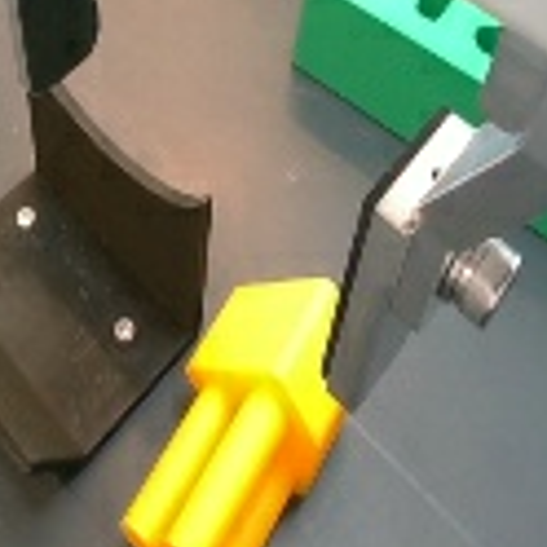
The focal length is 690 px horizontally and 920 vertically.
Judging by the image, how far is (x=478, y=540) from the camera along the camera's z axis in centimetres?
31.4

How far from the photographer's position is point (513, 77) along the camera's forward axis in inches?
3.91

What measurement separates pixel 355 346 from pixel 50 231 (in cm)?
25.3

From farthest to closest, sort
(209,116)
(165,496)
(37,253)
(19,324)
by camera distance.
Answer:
(209,116), (37,253), (19,324), (165,496)

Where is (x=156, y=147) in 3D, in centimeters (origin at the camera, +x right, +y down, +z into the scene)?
(-6.8, -5.5, 39.9)

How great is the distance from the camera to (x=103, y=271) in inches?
13.47

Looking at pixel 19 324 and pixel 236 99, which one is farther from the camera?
pixel 236 99

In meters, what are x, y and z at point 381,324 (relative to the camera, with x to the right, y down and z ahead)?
(0.019, 0.007, 0.128)

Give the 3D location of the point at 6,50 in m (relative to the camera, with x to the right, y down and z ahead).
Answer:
(-0.168, -0.107, 0.421)

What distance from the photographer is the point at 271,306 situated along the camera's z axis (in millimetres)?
292

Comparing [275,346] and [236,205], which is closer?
[275,346]

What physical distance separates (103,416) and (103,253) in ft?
0.237

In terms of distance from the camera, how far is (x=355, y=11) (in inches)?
16.06

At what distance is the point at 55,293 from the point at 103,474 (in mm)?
76

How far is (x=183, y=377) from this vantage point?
328 millimetres

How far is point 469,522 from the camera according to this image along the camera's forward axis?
1.039ft

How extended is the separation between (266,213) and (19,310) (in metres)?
0.140

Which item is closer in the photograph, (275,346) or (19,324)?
(275,346)

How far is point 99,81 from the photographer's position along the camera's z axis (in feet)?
1.373

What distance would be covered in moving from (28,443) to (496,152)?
21.4cm

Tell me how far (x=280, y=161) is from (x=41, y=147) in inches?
5.38

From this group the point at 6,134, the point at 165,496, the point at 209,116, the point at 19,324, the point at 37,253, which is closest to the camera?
the point at 165,496

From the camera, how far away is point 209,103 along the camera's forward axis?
423 mm
